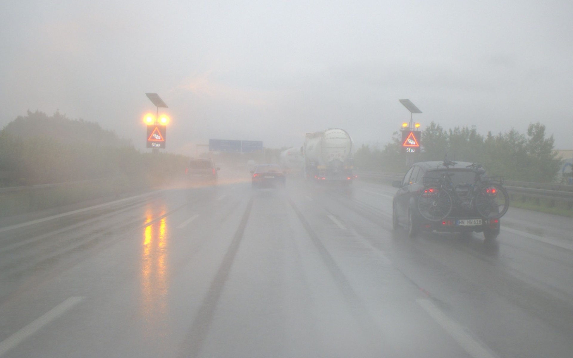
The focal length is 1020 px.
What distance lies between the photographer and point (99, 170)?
39.8m

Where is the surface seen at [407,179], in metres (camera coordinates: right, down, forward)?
(2.27, 0.08, 18.87)

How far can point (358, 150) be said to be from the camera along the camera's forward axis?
2529 inches

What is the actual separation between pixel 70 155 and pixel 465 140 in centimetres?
1658

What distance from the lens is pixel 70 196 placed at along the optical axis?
32233mm

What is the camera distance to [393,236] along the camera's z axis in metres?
19.0

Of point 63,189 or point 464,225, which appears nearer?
point 464,225

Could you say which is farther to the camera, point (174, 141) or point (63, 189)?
point (174, 141)

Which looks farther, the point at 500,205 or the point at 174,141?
the point at 174,141

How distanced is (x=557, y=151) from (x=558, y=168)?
52cm

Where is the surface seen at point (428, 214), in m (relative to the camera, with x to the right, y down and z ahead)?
(2.70, 0.73, 19.13)

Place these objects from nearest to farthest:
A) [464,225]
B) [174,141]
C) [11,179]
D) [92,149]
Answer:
[464,225] < [11,179] < [92,149] < [174,141]

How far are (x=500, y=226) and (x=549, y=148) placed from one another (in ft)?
41.7

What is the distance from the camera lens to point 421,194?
18952 millimetres

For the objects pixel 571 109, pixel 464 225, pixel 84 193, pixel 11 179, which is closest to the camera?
pixel 464 225

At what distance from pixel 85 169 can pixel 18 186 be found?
8.74 metres

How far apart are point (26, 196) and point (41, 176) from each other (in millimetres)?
2164

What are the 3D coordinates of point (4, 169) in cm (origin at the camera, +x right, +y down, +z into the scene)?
(-764, -17, 2787)

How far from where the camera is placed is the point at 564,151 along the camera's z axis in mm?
30503

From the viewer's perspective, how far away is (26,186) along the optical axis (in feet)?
92.3

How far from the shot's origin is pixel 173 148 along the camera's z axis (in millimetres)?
76907

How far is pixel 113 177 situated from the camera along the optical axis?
1717 inches

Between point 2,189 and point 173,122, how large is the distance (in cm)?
5240
